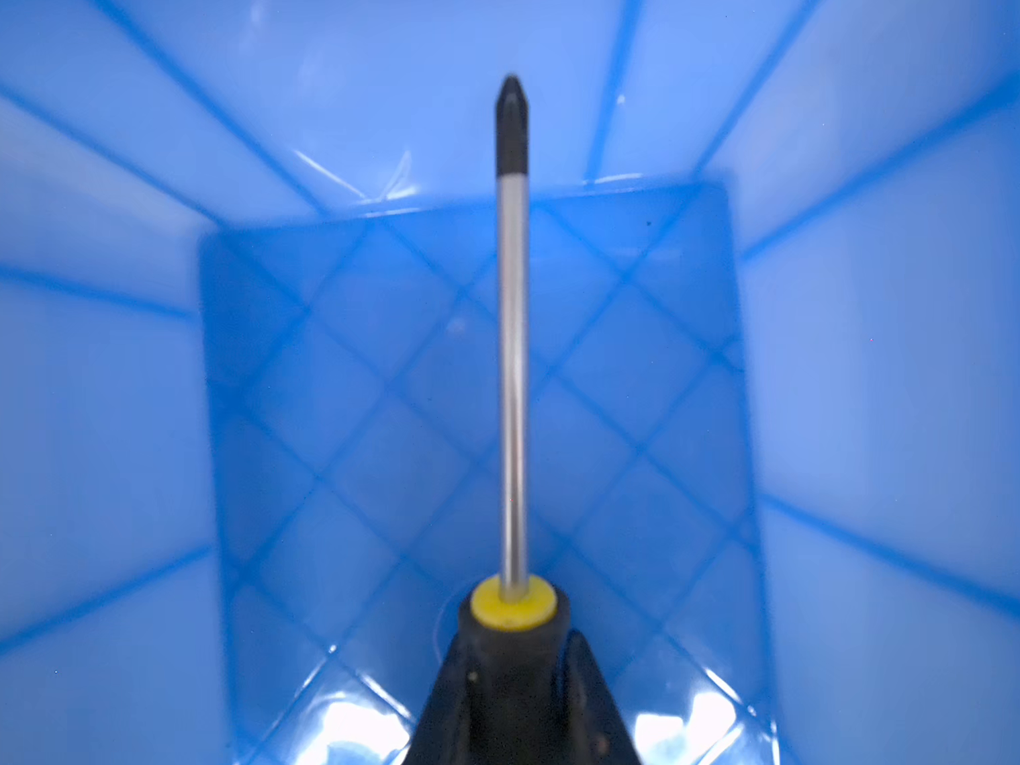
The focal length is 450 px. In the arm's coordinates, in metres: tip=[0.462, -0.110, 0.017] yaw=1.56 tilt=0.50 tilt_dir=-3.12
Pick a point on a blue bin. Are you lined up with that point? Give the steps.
Blue bin: at (189, 499)
Spot straight below the gripper: (511, 655)
Offset right in the picture ≈ -0.064 m
Offset up in the picture ≈ 0.031 m
Picture right, in the arm's axes = (cos(yaw), sin(yaw)) = (cos(1.56), sin(1.56)) = (0.011, 1.000)
Picture up, in the arm's axes = (-sin(yaw), cos(yaw)) = (-1.000, 0.011)
Move = offset right × picture right + offset up × picture up = -0.064 × (0.011, 1.000) + 0.031 × (-1.000, 0.011) = (-0.032, -0.064) m
Target = tip + move = (0.462, -0.110) + (-0.032, -0.064) = (0.430, -0.174) m
Distance to move = √((-0.032)² + (-0.064)²) = 0.072 m
Lined up (within 0.02 m)? 0.072 ≥ 0.02, so no
